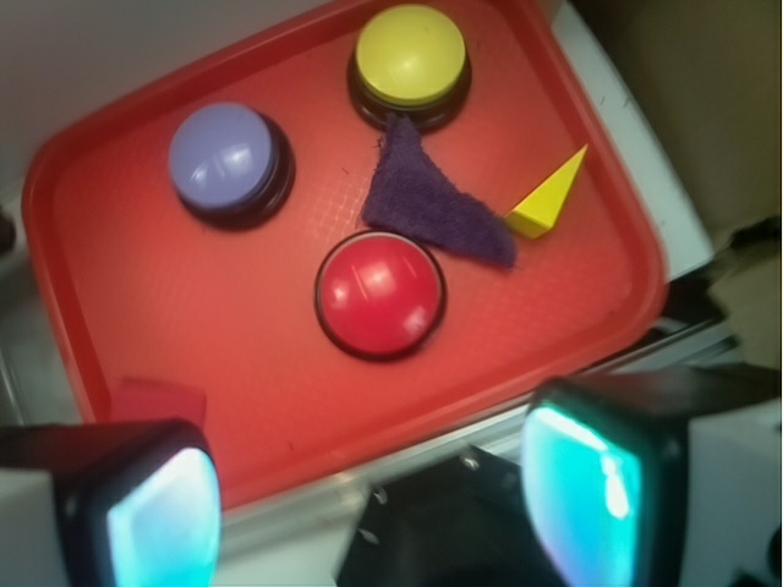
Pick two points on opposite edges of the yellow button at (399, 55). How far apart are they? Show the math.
Actual span ≈ 7.1 cm
Edges: (356, 55), (465, 55)
Apparent span = 465 − 356 = 109 px
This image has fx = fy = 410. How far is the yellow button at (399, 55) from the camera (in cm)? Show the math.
Depth = focal length × actual span / apparent span = 410 × 7.1 / 109 = 26.7 cm
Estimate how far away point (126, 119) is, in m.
0.291
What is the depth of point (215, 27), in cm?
27.1
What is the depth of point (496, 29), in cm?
29.2
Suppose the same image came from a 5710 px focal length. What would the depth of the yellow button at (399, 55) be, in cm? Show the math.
Depth = focal length × actual span / apparent span = 5710 × 7.1 / 109 = 371.9 cm
